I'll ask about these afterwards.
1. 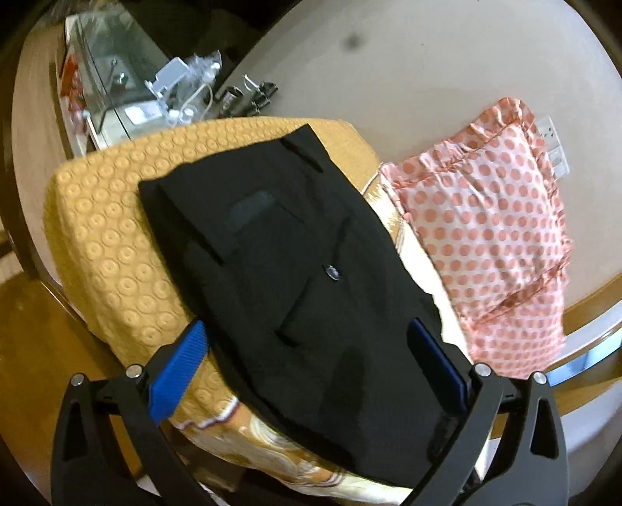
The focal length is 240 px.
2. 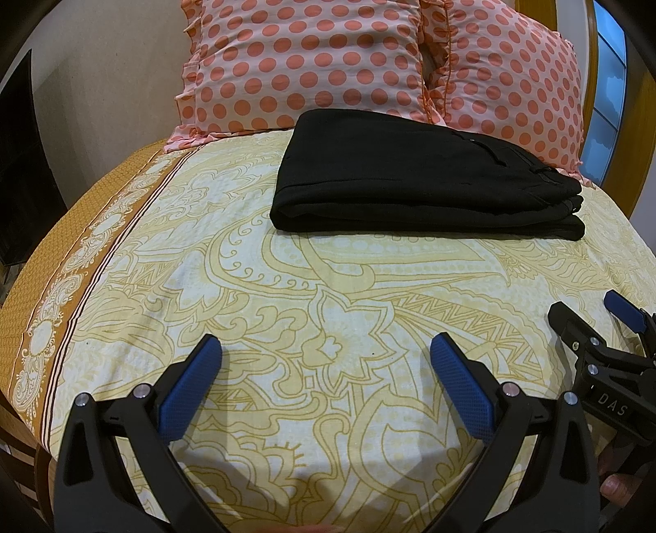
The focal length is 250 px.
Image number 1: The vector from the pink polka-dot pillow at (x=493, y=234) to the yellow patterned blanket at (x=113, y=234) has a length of 610 mm.
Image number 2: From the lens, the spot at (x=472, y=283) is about 138 mm away.
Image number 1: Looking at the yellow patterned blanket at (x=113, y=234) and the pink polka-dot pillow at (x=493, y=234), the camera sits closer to the yellow patterned blanket.
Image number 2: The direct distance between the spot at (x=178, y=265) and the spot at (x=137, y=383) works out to 83 mm.
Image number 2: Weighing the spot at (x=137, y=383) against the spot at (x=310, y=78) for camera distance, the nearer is the spot at (x=137, y=383).
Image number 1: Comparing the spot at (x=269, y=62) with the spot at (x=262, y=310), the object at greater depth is the spot at (x=269, y=62).
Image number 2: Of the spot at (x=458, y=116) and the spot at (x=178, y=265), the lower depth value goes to the spot at (x=178, y=265).
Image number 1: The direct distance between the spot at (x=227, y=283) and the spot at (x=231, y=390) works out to 54 mm.
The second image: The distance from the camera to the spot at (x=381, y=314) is 126 mm.
